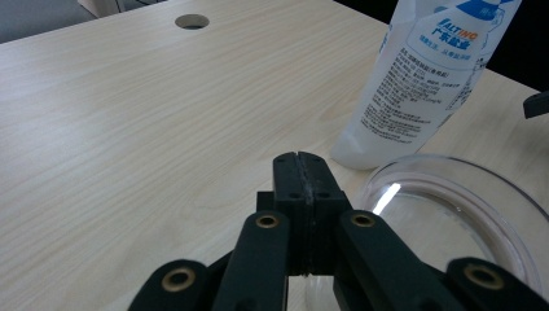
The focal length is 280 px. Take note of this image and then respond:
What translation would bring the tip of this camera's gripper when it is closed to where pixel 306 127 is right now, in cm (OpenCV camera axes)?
(2.3, -3.6, 17.7)

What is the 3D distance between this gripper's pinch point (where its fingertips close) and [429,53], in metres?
0.113

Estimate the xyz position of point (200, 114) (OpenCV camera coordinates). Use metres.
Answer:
(-0.077, -0.042, 0.290)

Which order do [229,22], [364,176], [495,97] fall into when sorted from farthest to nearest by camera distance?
[229,22] > [495,97] > [364,176]

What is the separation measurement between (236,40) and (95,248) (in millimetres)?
305

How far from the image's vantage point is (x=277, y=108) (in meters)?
0.307

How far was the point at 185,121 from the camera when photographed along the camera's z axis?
11.15 inches

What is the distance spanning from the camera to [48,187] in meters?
0.223

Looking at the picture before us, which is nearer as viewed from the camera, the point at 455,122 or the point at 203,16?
the point at 455,122

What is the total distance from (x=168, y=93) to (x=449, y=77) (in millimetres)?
262

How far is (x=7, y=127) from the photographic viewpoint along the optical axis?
25.7cm

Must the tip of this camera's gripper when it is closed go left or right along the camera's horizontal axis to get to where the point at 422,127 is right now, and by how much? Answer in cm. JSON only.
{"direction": "right", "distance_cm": 9.6}

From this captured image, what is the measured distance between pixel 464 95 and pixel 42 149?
1.103 feet

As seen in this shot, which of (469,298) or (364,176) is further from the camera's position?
(364,176)

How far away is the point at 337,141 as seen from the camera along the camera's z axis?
0.839 ft

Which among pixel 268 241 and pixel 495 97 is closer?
pixel 268 241

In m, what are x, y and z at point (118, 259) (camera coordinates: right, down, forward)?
(-0.108, 0.072, 0.193)

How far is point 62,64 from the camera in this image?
0.324 meters

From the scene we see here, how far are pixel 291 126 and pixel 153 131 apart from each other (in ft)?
0.447

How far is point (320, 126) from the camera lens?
0.294m

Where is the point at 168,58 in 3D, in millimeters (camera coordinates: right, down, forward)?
(-132, -121, 349)

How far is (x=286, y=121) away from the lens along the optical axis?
0.295 m

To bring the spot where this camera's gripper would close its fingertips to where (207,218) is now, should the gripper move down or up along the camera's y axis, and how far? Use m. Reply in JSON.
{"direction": "down", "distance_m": 0.041}

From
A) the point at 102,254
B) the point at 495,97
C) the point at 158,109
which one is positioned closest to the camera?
the point at 102,254

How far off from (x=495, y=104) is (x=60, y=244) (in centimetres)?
46.7

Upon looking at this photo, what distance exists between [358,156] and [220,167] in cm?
12.0

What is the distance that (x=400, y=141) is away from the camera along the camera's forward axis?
0.213m
